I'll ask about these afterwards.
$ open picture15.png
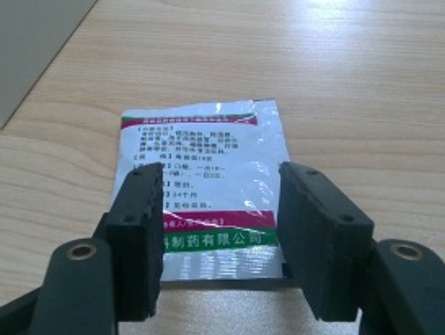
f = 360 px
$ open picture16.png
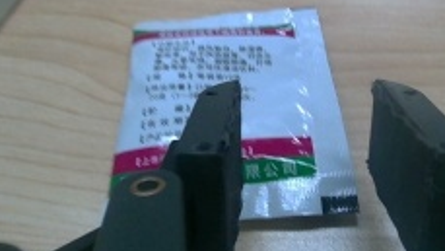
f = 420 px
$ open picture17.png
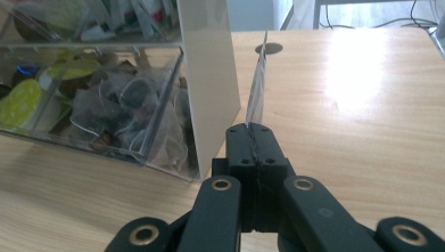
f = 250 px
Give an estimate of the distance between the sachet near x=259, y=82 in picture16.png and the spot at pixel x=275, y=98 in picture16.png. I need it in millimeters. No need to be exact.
8mm or so.
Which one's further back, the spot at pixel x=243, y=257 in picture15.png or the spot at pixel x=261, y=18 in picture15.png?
It's the spot at pixel x=261, y=18 in picture15.png.
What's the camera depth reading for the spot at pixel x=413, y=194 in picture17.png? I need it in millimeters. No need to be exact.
Depth: 203mm.
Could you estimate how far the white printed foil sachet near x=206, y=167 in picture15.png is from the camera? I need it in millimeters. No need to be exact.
Its depth is about 139mm.
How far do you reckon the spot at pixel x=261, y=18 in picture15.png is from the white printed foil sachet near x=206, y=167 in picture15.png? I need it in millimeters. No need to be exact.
I get 115mm.
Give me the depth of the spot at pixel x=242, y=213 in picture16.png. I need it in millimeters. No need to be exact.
120mm, roughly.
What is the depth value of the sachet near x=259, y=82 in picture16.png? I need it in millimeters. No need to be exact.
140mm from the camera.
